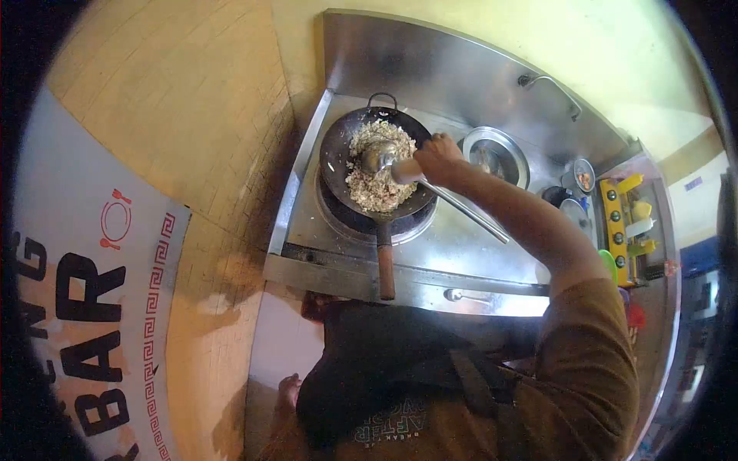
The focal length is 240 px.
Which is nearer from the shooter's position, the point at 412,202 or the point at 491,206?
the point at 491,206

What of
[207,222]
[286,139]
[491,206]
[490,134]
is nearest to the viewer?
[491,206]

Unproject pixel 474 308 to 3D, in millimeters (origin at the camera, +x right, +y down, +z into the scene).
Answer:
(296, 242, 636)

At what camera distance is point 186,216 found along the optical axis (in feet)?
1.644

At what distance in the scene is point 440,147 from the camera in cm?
39.9

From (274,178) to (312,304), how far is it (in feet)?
2.081

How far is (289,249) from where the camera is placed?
0.677 metres

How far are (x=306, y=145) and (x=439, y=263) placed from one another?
57.0 cm

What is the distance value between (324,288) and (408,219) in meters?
0.309

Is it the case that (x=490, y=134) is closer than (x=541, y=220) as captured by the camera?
No

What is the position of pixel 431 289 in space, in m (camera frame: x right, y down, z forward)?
(0.161, 0.177, 0.653)

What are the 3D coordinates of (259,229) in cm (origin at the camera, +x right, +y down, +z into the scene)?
(-54.4, 0.7, 101.8)

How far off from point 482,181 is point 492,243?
1.598 feet

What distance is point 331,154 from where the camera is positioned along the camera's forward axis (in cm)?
65.4

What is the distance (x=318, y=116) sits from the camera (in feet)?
2.523

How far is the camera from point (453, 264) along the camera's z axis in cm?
70.3

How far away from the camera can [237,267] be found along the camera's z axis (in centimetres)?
85.3

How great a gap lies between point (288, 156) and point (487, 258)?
3.442 ft

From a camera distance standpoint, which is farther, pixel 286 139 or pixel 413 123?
pixel 286 139

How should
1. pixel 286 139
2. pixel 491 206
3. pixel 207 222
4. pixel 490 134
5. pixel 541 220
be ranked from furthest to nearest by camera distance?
pixel 286 139
pixel 490 134
pixel 207 222
pixel 491 206
pixel 541 220

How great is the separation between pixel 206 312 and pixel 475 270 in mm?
931

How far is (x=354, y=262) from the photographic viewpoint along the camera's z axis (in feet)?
2.207

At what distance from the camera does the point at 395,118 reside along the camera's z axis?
692 millimetres
